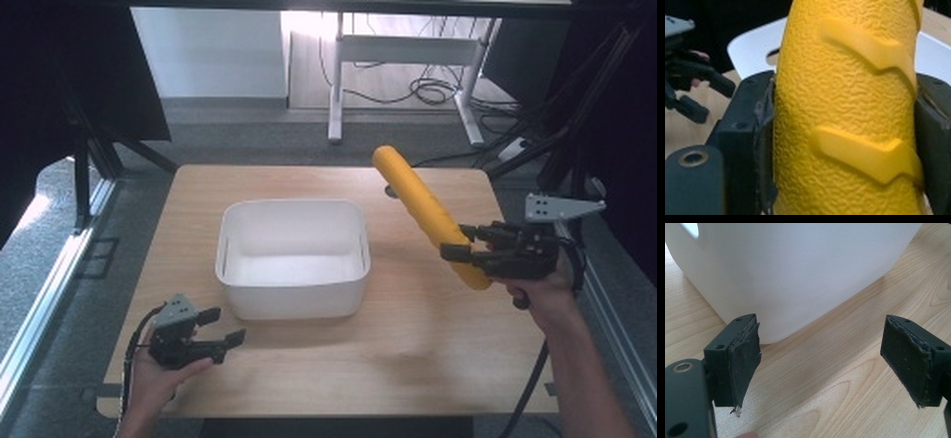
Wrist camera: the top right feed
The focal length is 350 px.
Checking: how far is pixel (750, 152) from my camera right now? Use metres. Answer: 0.074 metres.
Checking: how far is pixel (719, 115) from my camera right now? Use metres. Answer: 0.599 metres.
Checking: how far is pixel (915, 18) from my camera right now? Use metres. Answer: 0.090 metres.
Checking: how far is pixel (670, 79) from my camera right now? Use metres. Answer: 0.474 metres.
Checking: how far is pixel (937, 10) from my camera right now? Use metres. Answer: 1.583 metres.
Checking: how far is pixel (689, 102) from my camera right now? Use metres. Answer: 0.426 metres.
